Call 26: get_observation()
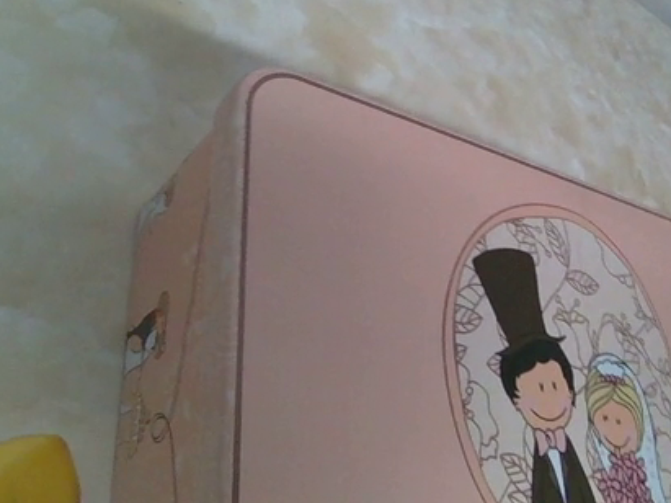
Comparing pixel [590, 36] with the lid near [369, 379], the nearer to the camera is the lid near [369, 379].
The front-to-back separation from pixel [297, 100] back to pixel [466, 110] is 17.9 cm.
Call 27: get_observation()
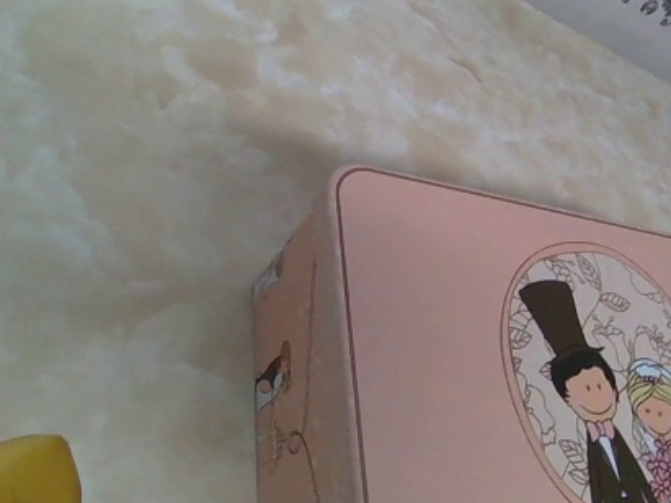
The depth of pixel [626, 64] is 54.7 cm.
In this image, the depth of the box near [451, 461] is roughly 19.0 cm.
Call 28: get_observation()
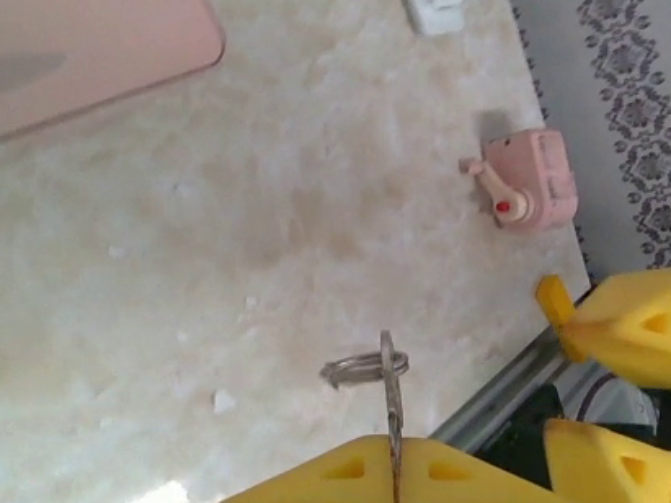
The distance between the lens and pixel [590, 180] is 71.3 cm.
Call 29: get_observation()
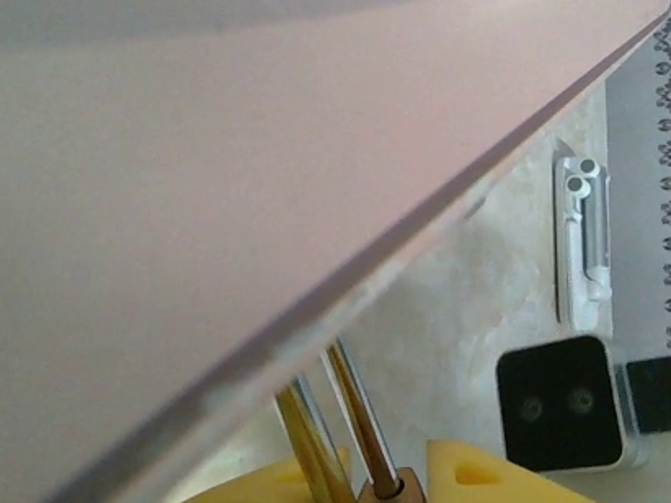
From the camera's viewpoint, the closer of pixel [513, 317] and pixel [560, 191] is pixel [513, 317].
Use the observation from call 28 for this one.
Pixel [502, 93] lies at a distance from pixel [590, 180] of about 18.4 cm.
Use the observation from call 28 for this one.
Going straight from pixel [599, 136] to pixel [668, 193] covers 9.7 cm.
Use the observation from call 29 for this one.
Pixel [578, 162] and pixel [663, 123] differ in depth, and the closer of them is pixel [578, 162].
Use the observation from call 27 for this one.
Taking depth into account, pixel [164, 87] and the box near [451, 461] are 22.4 cm apart.
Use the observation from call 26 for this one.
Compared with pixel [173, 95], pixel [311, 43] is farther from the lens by 4.9 cm.
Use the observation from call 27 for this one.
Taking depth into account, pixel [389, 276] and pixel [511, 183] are 21.5 cm apart.
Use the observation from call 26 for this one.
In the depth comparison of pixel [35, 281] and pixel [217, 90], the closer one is pixel [35, 281].
